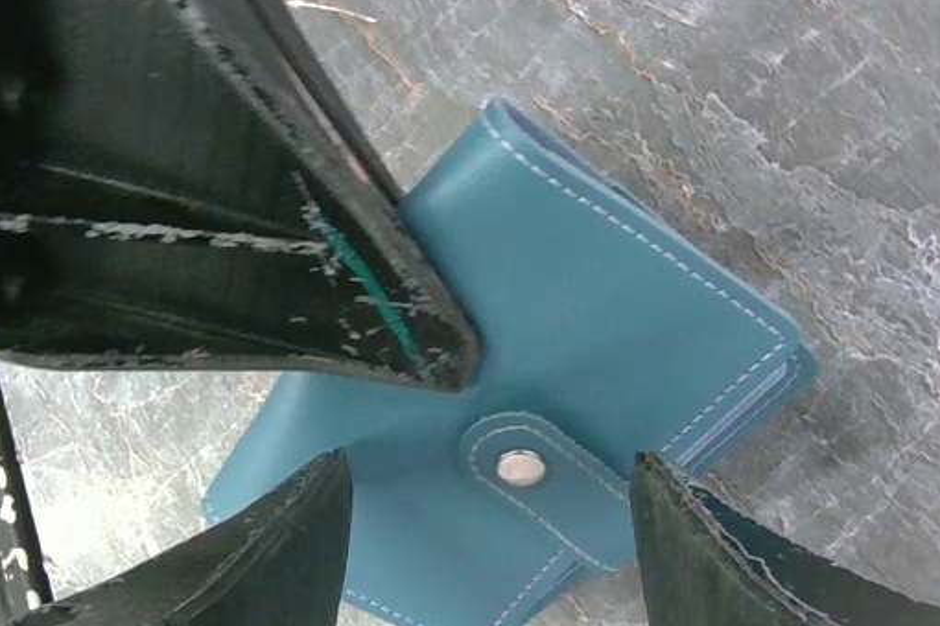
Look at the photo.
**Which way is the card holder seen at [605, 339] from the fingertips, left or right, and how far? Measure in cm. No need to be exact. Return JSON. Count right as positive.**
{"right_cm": 2}

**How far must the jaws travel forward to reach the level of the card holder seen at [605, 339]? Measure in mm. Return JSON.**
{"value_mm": 14}

